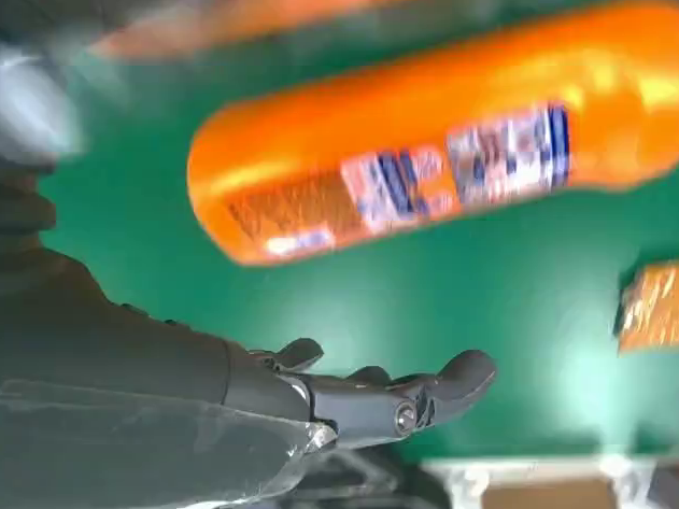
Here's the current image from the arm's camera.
Q: Give the depth of the orange bottle at <457, 157> relative to the camera. In cm, please. Leave out the unit.
A: 19.7
Q: How big is the depth gap between the spot at pixel <510, 355> and the spot at pixel <309, 115>? In cm, please. Leave out the unit.
A: 22.8
Q: Hey, which is nearer the camera, the spot at pixel <454, 138> or the spot at pixel <254, 84>?
A: spot at pixel <454, 138>
